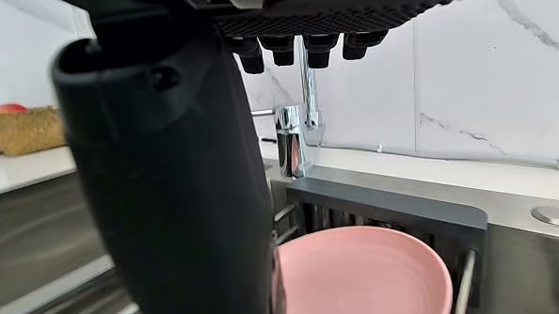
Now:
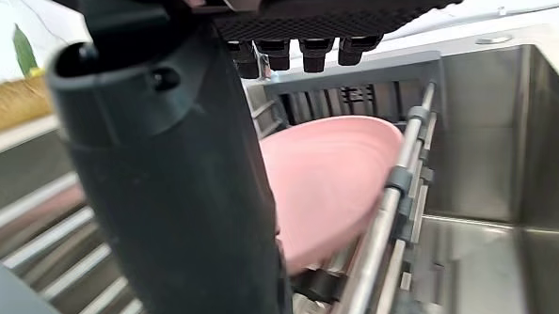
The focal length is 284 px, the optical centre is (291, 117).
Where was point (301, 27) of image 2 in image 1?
on the gripper
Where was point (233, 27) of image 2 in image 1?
on the gripper
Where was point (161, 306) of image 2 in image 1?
on the gripper
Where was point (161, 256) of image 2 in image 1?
on the gripper
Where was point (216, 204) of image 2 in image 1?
on the gripper
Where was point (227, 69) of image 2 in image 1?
on the gripper
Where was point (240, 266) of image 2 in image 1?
on the gripper
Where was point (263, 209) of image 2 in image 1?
on the gripper
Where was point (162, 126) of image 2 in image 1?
on the gripper
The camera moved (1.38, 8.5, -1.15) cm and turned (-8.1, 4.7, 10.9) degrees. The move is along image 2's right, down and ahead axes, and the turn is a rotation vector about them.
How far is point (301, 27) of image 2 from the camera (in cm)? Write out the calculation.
In image 1: it moves with the camera, so can't triangulate
Depth ≈ 7.7 cm
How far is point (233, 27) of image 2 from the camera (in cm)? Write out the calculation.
In image 1: it moves with the camera, so can't triangulate
Depth ≈ 7.1 cm
